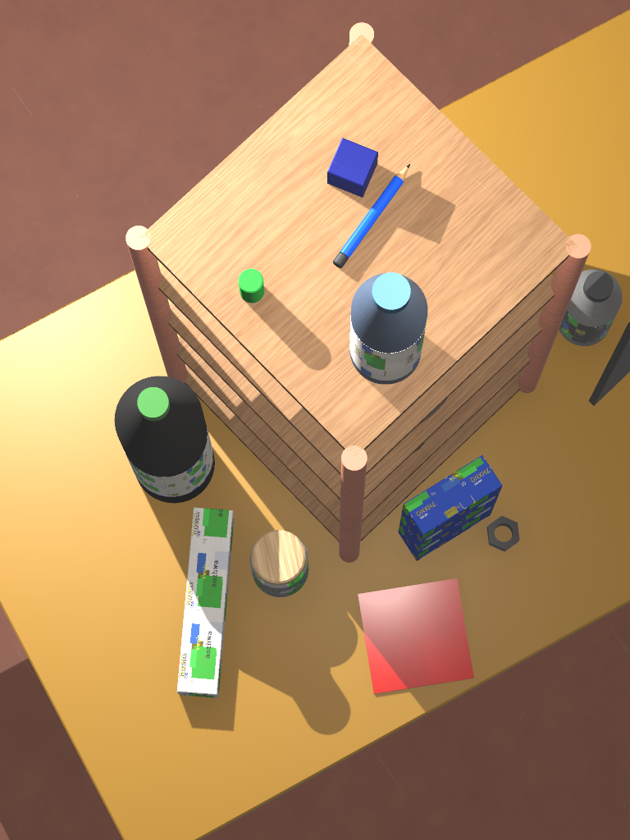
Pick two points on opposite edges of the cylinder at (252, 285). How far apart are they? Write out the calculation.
Real span: about 2.1 cm
Edges: (239, 285), (263, 285)
Span in the image = 263 - 239 = 24 px
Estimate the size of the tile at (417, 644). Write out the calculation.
Real span: about 10.8 cm
Edges: (407, 585), (424, 686)
Span in the image = sqrt((424 - 407)^2 + (686 - 585)^2) = 102 px
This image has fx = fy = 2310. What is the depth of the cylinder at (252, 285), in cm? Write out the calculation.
Distance = focal length * real span / span in the image = 2310 * 2.1 / 24 = 202.1 cm
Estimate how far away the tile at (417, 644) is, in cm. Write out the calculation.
Distance = focal length * real span / span in the image = 2310 * 10.8 / 102 = 244.6 cm
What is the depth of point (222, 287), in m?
2.00
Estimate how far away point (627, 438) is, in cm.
251.4
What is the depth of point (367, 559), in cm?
248.9
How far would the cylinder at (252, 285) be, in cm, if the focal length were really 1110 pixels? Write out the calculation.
Distance = focal length * real span / span in the image = 1110 * 2.1 / 24 = 97.1 cm
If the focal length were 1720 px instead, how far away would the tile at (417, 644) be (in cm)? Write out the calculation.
Distance = focal length * real span / span in the image = 1720 * 10.8 / 102 = 182.1 cm
